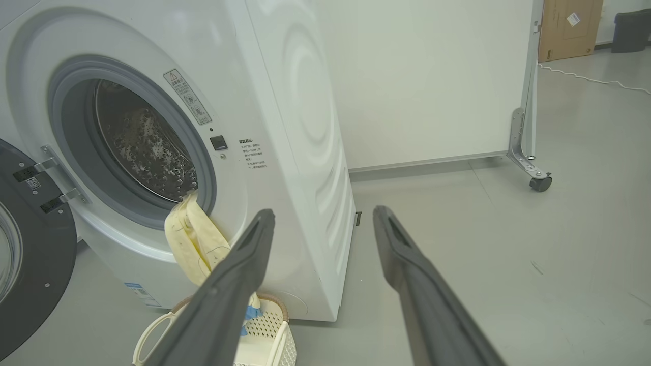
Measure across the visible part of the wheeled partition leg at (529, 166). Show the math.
True size: about 27.1 cm
Edges: (511, 123), (540, 191)
Size in pixels = sqrt((540 - 511)^2 + (191 - 123)^2) = 74 px
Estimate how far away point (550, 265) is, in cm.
59.4
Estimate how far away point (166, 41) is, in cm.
30.5
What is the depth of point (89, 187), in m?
0.50
